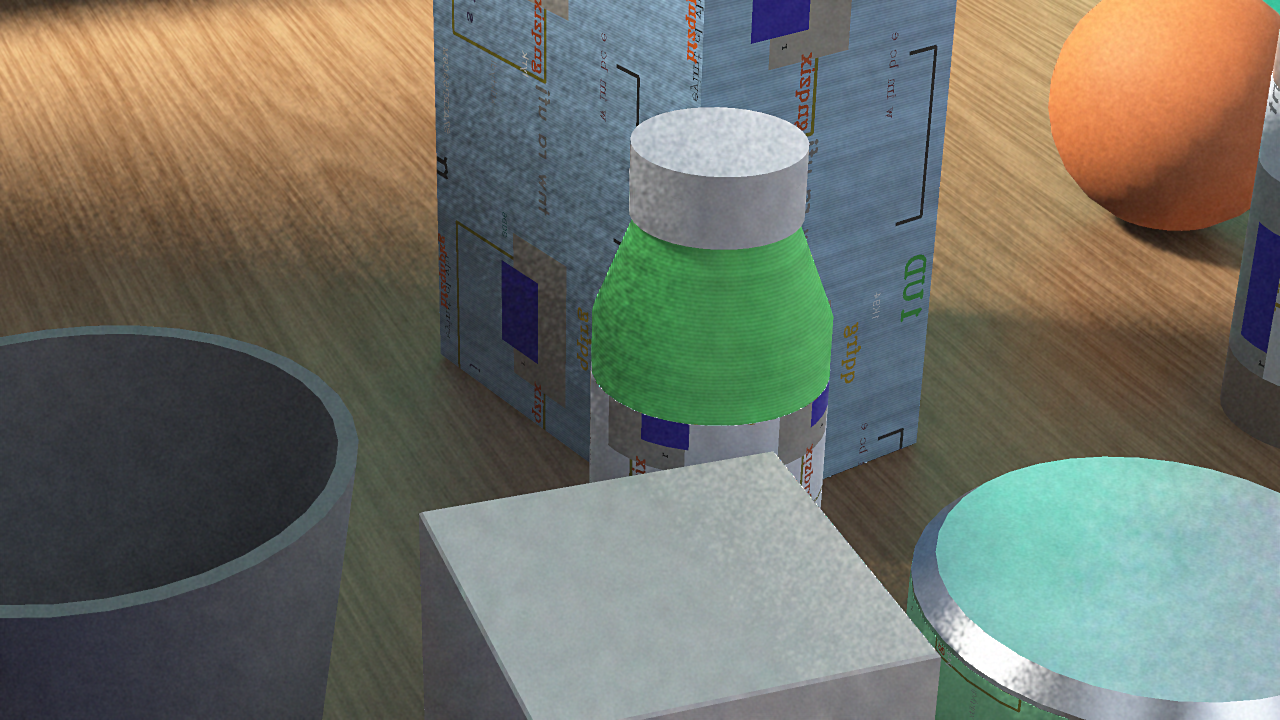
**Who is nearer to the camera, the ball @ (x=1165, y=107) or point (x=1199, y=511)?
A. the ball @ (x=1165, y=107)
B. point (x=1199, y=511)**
B

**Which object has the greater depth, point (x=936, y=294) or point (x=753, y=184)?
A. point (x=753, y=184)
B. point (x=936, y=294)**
B

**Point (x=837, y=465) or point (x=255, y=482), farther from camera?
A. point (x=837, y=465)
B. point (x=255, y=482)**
A

